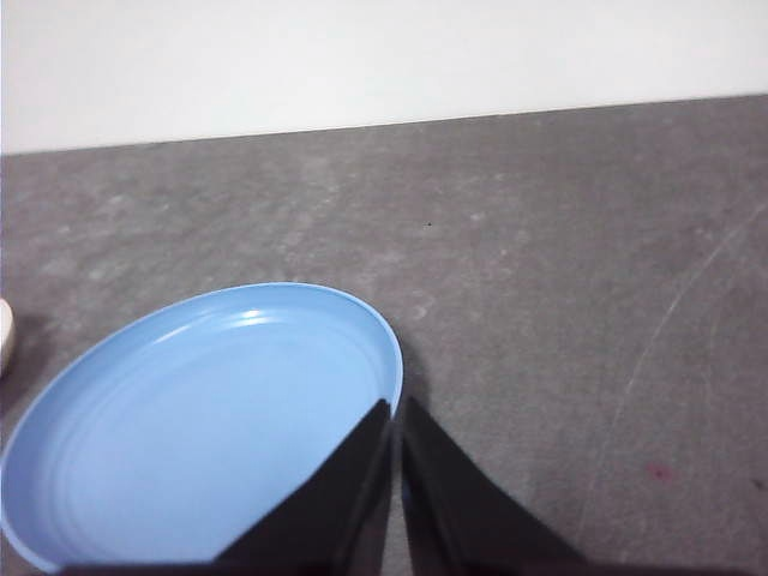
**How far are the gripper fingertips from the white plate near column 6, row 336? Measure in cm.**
34.2 cm

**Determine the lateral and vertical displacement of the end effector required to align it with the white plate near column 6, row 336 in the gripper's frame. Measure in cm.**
left: 25.3 cm / down: 8.6 cm

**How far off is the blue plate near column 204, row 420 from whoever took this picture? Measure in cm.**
29.9 cm

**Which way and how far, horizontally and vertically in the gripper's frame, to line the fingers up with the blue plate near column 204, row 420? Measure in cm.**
left: 10.5 cm / down: 10.5 cm

